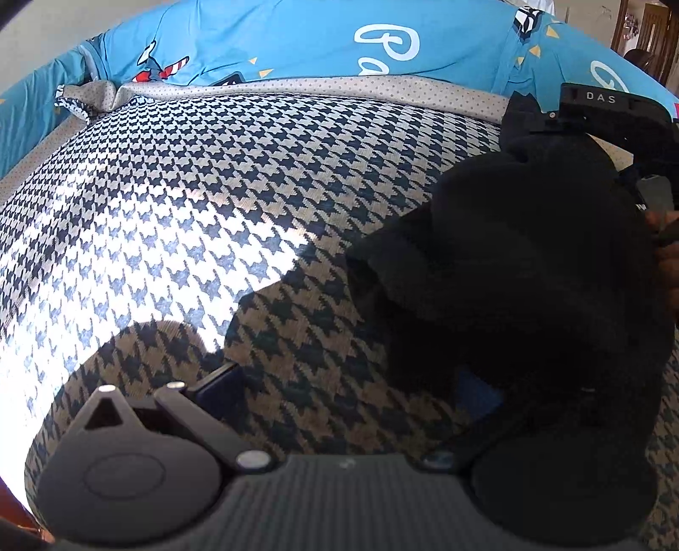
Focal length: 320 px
- Camera distance of the point at 283,333, in centimeters?
= 16.9
- farther from camera: the point at 237,91 or the point at 271,217?
= point at 237,91
- If I'm looking through this camera, how far away is the point at 336,144, in centimeters?
= 27.1
